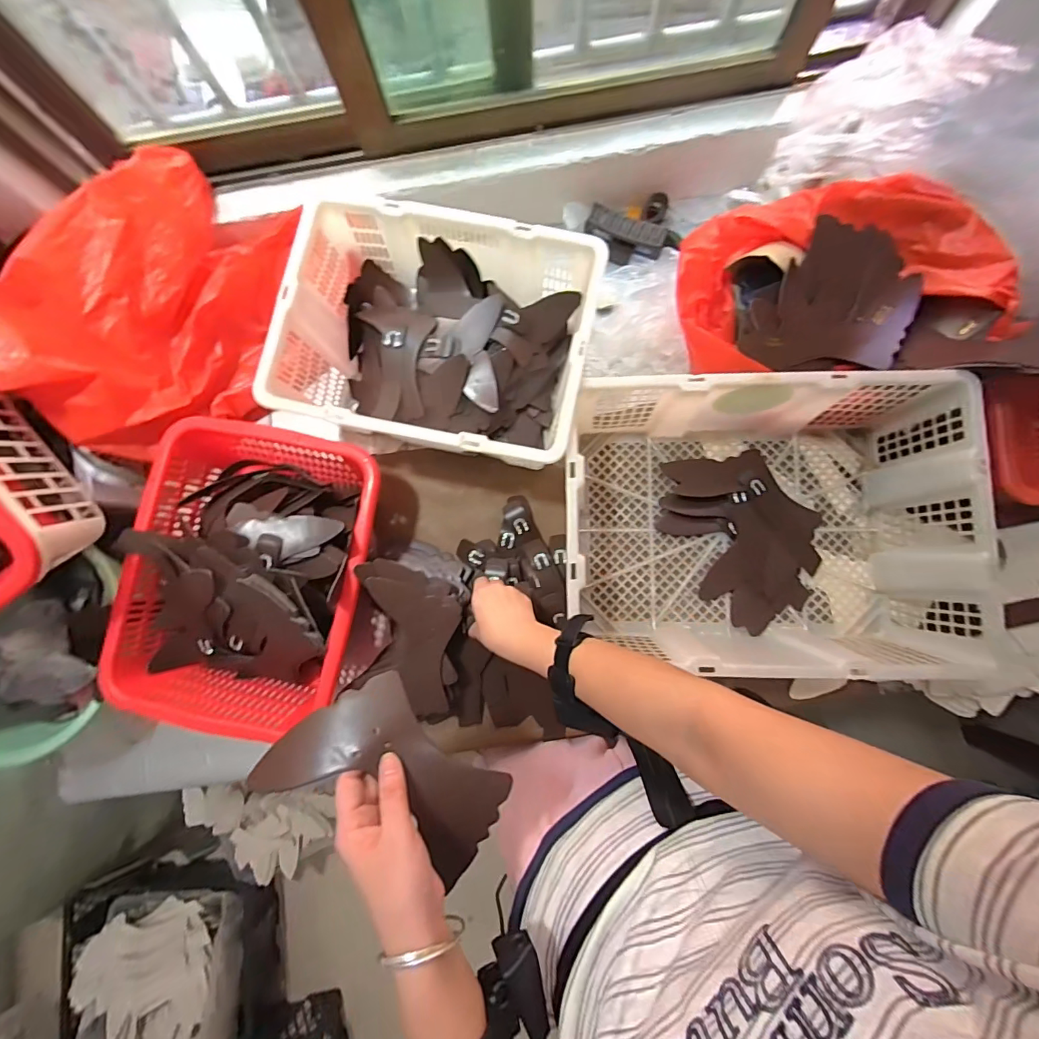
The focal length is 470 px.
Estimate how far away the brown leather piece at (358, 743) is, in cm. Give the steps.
Edges: (288, 731), (489, 835)
Physical size ~ 19.3 cm
Size in pixels = sqrt((489 - 288)**2 + (835 - 731)**2) = 226 px
Distance = focal length * physical size / size in pixels = 470 * 19.3 / 226 = 40.1 cm
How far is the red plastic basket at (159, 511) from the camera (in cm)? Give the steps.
Edges: (275, 426), (199, 733)
Physical size ~ 44.1 cm
Size in pixels = sqrt((275 - 199)**2 + (733 - 426)**2) = 316 px
Distance = focal length * physical size / size in pixels = 470 * 44.1 / 316 = 65.6 cm
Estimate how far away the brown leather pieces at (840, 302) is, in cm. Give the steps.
Edges: (736, 309), (918, 309)
Physical size ~ 24.5 cm
Size in pixels = 918 - 736 = 182 px
Distance = focal length * physical size / size in pixels = 470 * 24.5 / 182 = 63.3 cm
